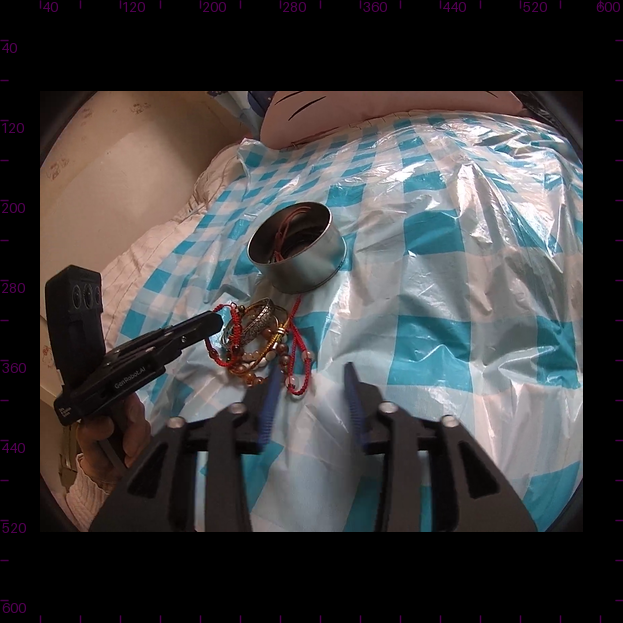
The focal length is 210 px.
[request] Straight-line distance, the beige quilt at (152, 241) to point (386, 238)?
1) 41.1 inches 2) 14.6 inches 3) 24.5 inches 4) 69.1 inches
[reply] 3)
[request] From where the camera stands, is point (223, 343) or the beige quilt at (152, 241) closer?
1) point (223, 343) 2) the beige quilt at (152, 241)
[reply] 1)
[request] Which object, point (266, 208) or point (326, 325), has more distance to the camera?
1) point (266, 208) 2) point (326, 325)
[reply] 1)
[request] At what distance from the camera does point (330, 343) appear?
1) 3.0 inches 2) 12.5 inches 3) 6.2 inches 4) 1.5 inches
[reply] 3)
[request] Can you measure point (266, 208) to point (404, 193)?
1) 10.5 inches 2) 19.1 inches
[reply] 1)
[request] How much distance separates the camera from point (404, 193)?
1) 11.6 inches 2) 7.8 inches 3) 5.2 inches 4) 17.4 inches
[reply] 2)
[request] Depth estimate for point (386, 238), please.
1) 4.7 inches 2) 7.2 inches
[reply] 2)
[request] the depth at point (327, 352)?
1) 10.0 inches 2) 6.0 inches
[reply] 2)
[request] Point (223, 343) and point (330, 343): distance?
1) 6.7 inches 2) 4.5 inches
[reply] 2)
